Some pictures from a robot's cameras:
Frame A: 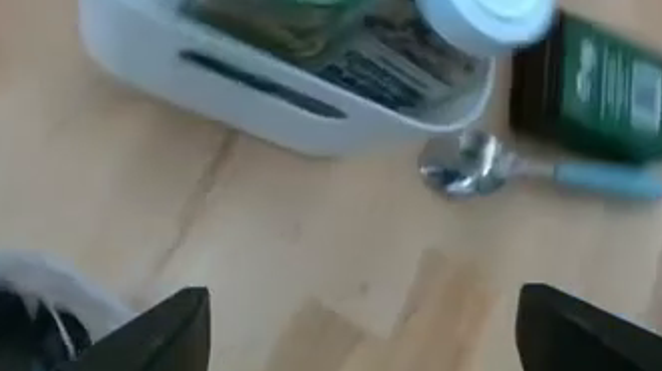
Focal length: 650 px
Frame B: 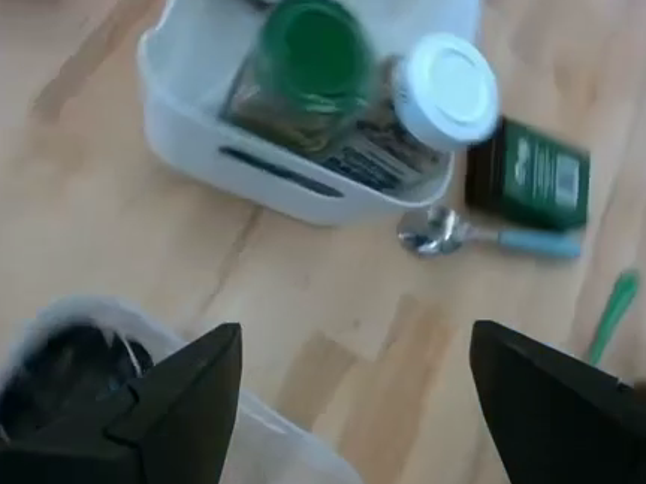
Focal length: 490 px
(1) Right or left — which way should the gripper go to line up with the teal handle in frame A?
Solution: right
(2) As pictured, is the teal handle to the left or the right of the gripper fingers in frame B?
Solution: right
